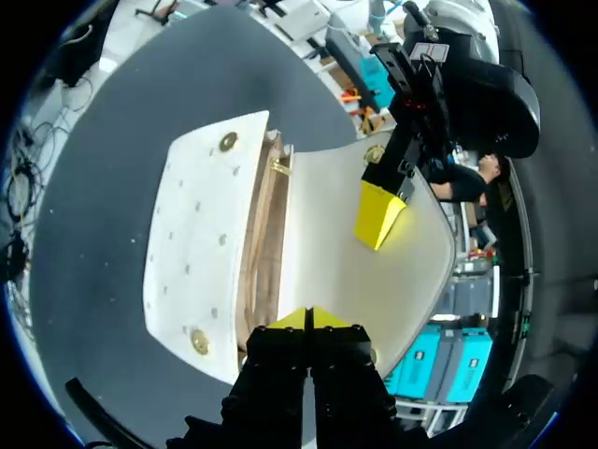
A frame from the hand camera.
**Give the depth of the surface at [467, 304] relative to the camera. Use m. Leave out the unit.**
0.824

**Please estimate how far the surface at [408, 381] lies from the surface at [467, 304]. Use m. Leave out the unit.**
0.553

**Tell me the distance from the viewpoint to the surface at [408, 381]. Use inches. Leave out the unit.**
26.5

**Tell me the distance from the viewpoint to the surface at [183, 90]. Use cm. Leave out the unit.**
19.5

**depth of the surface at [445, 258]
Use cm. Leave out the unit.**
9.7

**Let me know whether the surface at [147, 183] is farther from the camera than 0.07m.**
Yes

